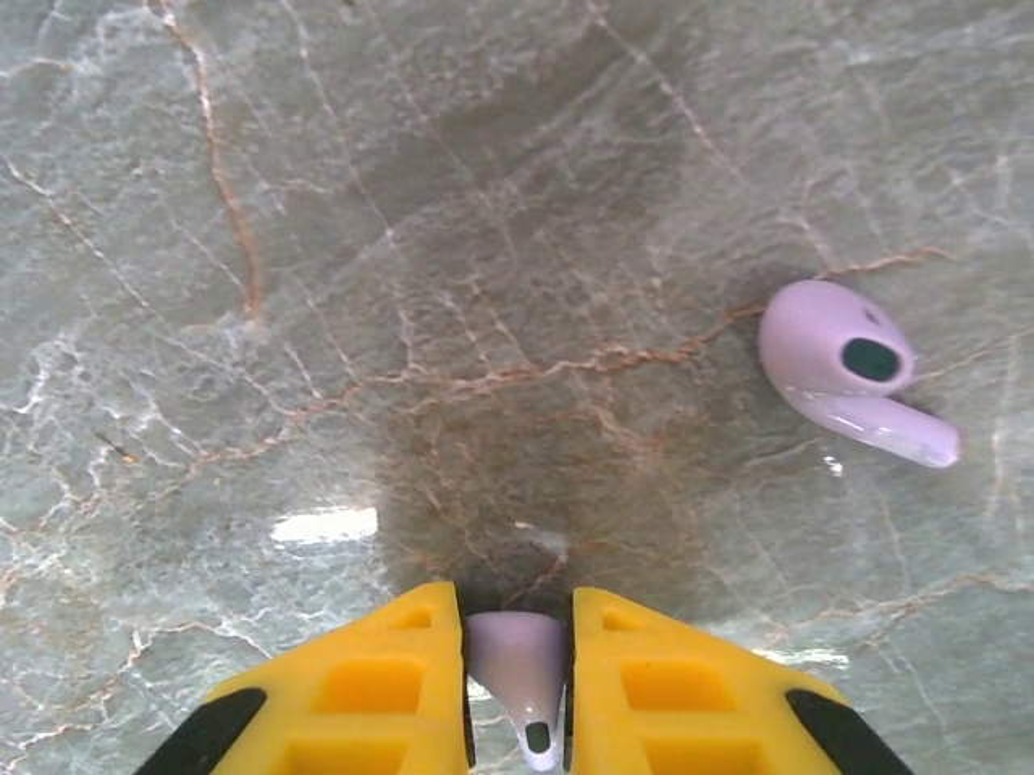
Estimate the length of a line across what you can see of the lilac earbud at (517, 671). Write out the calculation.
Real size ≈ 1.8 cm
Endpoints: (517, 611), (517, 740)
Size in the image = 740 - 611 = 129 px
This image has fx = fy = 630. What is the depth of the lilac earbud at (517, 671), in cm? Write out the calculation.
Depth = focal length * real size / size in the image = 630 * 1.8 / 129 = 8.8 cm
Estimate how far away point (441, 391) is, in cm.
8.2
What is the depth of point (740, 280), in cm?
7.5
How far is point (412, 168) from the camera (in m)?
0.072
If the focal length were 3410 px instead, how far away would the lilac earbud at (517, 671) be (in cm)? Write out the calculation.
Depth = focal length * real size / size in the image = 3410 * 1.8 / 129 = 47.6 cm
